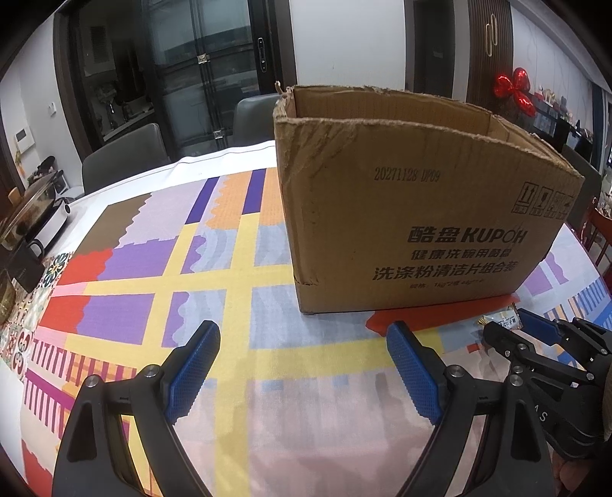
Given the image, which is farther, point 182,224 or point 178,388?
point 182,224

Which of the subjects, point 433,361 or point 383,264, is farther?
point 383,264

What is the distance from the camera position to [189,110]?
109.3 cm

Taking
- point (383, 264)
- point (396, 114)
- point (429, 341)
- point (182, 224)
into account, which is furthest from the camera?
point (182, 224)

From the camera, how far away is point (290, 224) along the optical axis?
122 millimetres

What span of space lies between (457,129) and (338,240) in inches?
8.31

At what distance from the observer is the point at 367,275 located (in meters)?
0.149

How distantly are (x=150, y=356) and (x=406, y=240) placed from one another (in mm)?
229

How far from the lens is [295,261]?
14.3cm

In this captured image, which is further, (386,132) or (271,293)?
(271,293)

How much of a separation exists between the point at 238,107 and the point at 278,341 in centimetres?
56.6

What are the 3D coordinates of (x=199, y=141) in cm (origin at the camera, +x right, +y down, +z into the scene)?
(-66.7, -76.5, 126.8)

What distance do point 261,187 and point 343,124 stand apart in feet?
0.941

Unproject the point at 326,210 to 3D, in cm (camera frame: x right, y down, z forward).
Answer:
(1.1, -2.4, 11.1)

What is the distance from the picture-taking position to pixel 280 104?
0.102m

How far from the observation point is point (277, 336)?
0.601 ft

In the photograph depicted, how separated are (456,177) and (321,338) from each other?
0.148 metres

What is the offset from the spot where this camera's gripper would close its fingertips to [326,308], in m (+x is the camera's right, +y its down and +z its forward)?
(0.019, 0.003, 0.052)

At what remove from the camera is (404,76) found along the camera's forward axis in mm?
902

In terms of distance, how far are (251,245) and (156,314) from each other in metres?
0.130

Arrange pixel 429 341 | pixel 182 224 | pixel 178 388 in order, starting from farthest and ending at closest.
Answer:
pixel 182 224, pixel 429 341, pixel 178 388

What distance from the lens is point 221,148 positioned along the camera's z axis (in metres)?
1.308

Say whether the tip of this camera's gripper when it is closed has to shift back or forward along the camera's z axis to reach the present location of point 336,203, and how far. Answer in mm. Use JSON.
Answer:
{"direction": "back", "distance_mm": 23}

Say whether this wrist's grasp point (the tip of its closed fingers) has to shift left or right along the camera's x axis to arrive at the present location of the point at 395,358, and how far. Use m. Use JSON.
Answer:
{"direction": "right", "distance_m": 0.046}

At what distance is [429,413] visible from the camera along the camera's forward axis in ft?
0.199

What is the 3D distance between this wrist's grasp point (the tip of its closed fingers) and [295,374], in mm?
59

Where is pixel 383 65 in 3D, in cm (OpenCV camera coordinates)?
(42.3, -102.8, 87.2)
